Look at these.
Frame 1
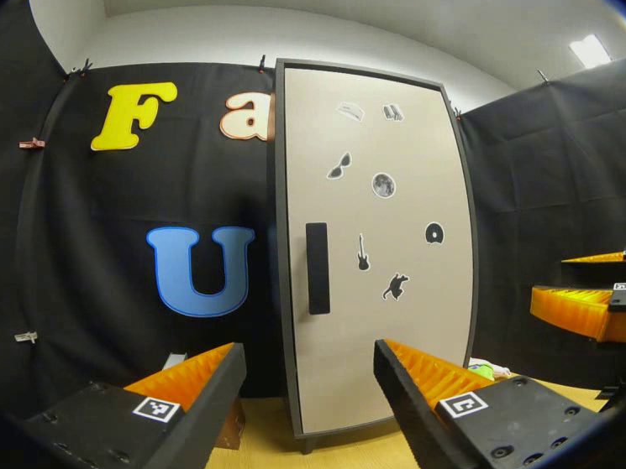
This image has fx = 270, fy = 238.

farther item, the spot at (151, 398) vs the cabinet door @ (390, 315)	The cabinet door @ (390, 315)
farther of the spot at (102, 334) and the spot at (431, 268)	The spot at (102, 334)
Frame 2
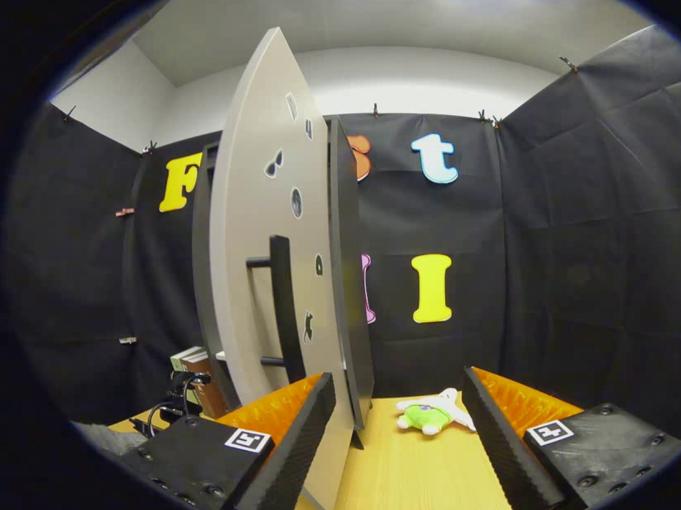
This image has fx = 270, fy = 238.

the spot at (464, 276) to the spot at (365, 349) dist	20.1 in
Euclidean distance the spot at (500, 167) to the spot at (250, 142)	41.7 in
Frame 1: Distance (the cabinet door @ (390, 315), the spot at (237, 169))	26.2 in
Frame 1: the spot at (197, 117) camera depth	29.8 in
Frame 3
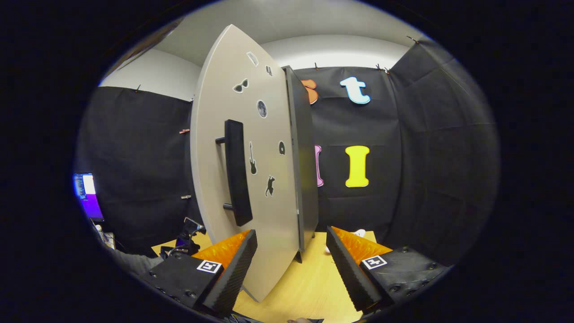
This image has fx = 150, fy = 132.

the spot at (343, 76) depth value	30.1 in
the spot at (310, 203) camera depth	21.1 in
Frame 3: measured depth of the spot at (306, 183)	19.5 in
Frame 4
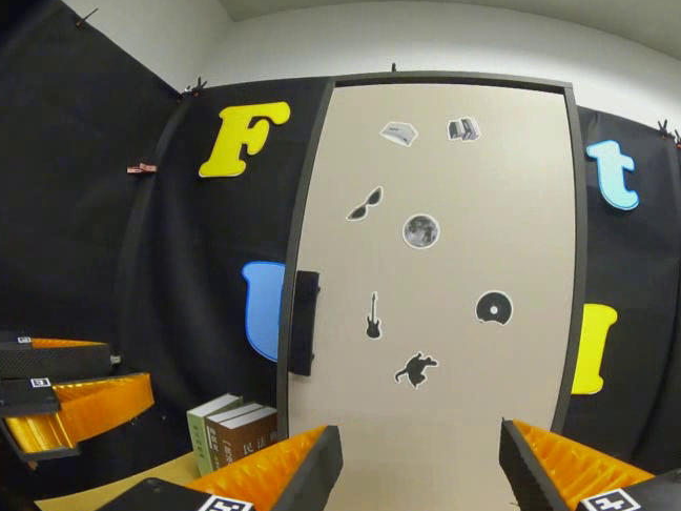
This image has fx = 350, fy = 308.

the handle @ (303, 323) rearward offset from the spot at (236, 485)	12.5 in
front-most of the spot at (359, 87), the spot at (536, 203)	The spot at (536, 203)
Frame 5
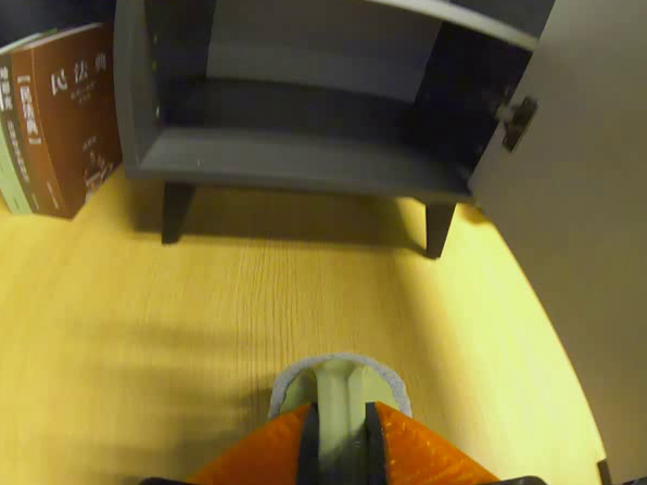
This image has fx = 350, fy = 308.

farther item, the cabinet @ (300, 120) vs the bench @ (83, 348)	The cabinet
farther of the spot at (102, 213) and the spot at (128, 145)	The spot at (102, 213)
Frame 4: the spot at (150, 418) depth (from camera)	37.1 in
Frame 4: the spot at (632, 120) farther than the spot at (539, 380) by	18.9 in
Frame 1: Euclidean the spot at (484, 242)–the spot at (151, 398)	54.7 in
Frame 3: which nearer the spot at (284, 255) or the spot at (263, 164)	The spot at (263, 164)
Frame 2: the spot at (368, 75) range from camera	40.0 in
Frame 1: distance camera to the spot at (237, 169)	31.9 in
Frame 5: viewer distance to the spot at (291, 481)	3.0 in
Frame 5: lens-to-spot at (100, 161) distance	16.4 in
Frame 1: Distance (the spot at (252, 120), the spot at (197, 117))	7.6 in
